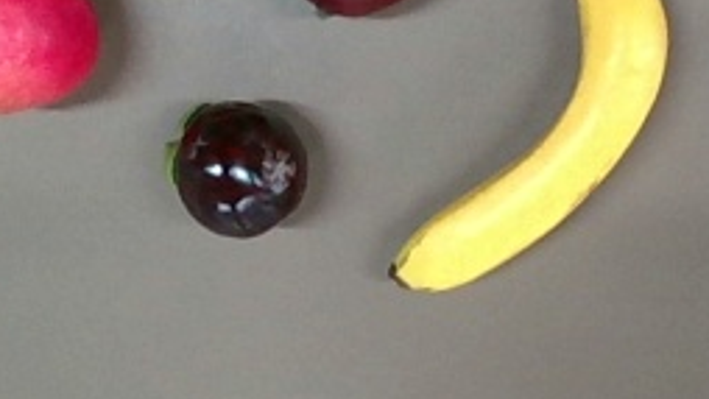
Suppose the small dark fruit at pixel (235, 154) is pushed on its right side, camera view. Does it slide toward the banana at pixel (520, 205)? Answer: no
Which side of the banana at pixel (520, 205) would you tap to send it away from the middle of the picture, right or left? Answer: left
